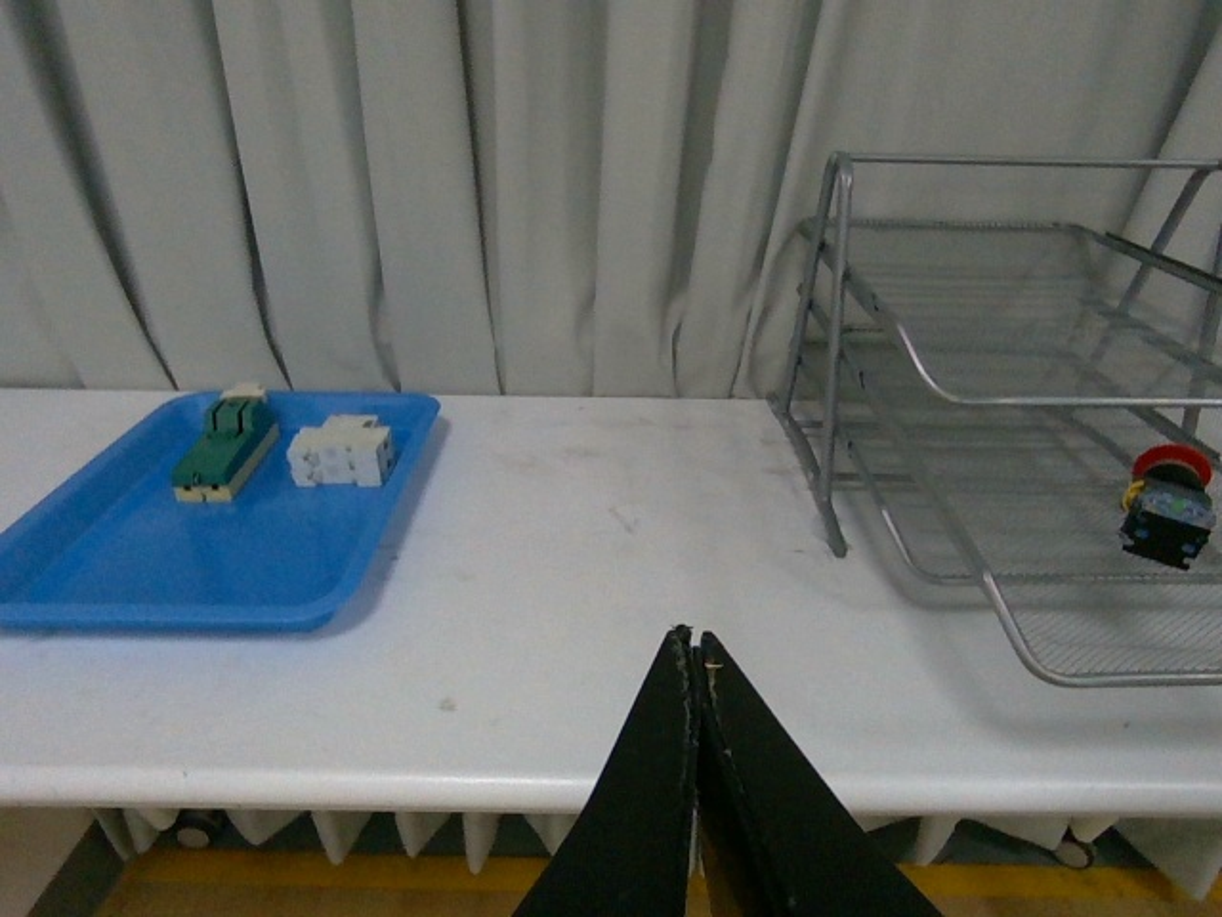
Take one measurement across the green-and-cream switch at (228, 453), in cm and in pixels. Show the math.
Physical span ~ 5.6 cm
Edges: (201, 435), (255, 471)
Span in the image = sqrt((255 - 201)**2 + (471 - 435)**2) = 65 px
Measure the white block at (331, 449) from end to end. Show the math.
Physical span ~ 8.5 cm
Edges: (289, 448), (394, 451)
Span in the image = sqrt((394 - 289)**2 + (451 - 448)**2) = 105 px
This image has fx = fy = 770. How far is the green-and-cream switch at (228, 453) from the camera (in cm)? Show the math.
Depth = focal length * physical span / span in the image = 770 * 5.6 / 65 = 66.3 cm
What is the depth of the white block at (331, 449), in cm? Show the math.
Depth = focal length * physical span / span in the image = 770 * 8.5 / 105 = 62.3 cm
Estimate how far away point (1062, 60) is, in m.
0.62
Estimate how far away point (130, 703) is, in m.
0.44
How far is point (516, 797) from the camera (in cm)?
38.8
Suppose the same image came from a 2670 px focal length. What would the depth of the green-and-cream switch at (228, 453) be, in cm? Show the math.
Depth = focal length * physical span / span in the image = 2670 * 5.6 / 65 = 230.0 cm
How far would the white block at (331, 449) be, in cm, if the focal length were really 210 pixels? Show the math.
Depth = focal length * physical span / span in the image = 210 * 8.5 / 105 = 17.0 cm
